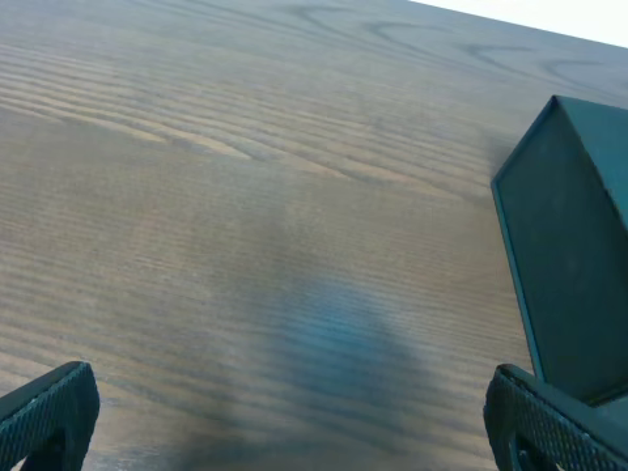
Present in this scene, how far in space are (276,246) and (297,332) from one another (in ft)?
0.19

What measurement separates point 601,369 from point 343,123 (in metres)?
0.24

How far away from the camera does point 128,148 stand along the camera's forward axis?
29.0cm

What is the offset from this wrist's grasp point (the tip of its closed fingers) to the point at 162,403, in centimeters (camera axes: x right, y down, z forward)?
(-6.4, 4.5, 9.9)

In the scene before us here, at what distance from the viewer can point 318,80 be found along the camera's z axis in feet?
1.27

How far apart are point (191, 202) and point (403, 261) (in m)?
0.14

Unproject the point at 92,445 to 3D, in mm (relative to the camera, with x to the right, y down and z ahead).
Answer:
(-97, 91, 178)

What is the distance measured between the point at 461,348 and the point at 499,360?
0.073 ft

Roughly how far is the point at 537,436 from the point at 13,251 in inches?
10.04

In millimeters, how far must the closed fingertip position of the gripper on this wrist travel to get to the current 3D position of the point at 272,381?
123

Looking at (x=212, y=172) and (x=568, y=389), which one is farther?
(x=212, y=172)

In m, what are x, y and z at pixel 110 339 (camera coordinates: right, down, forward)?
(-0.103, 0.052, 0.207)

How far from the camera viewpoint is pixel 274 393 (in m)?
0.21

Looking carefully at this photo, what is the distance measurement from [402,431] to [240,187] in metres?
0.18

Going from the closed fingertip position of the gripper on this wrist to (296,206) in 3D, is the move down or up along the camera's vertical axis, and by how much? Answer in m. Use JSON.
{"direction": "up", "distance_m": 0.054}

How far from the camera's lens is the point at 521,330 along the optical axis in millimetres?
261

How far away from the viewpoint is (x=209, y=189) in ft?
0.92

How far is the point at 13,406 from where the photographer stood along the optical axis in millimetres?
68

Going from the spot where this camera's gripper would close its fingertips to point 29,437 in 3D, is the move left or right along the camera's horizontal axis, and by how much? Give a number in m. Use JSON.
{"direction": "left", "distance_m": 0.042}

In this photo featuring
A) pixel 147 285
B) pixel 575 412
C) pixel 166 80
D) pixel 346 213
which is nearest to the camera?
pixel 575 412

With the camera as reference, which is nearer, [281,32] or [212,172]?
[212,172]

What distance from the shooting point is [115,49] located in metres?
0.36

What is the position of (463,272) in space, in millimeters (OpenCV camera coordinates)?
(96, 24, 279)

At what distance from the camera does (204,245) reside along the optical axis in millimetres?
253

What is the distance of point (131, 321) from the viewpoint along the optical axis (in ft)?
0.71

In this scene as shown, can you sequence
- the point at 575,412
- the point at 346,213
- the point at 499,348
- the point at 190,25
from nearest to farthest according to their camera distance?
the point at 575,412
the point at 499,348
the point at 346,213
the point at 190,25

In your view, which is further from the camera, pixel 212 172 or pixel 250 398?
pixel 212 172
